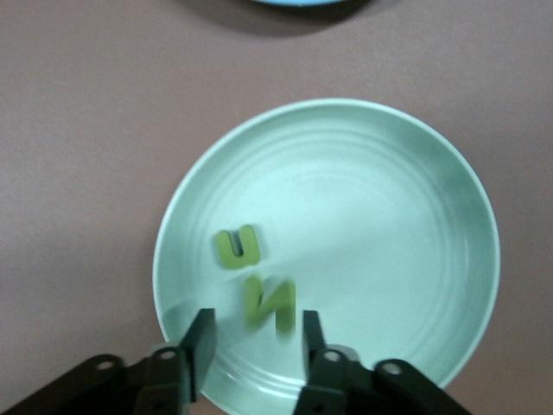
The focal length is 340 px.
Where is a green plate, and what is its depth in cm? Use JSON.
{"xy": [369, 215], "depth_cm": 20.6}
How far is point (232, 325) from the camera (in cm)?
20.4
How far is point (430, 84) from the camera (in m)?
0.204
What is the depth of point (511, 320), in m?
0.231
